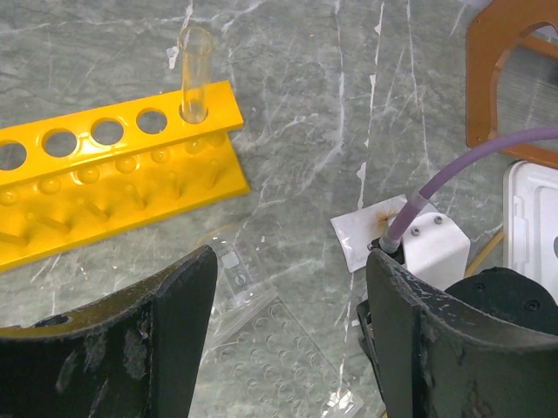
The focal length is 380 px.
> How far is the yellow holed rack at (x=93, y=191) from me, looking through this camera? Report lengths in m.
0.345
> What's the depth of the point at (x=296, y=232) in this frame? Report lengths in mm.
389
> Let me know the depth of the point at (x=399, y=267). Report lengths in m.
0.117
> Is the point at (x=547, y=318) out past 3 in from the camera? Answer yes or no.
yes
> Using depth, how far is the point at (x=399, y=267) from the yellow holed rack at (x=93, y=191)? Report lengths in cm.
30.6
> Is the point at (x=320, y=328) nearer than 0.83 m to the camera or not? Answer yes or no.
yes
